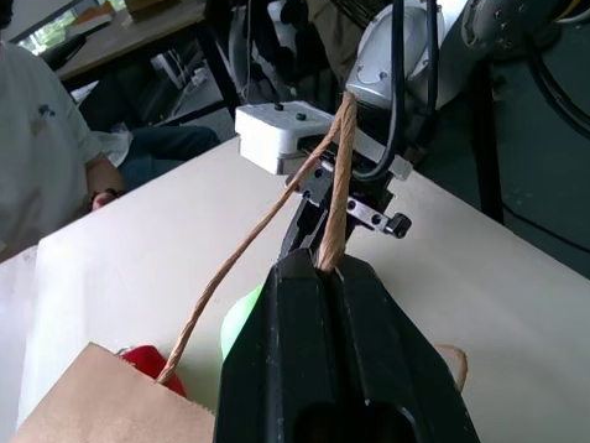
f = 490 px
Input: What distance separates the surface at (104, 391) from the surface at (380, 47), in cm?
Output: I get 22.7 centimetres.
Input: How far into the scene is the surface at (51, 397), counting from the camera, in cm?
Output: The depth is 13.6 centimetres.
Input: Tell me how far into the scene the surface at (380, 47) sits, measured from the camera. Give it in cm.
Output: 27.7 centimetres or so.
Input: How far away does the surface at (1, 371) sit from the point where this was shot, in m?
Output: Close to 0.414 metres.
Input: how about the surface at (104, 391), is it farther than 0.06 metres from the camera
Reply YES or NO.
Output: YES
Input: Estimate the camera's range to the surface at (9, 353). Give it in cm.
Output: 43.4 centimetres.
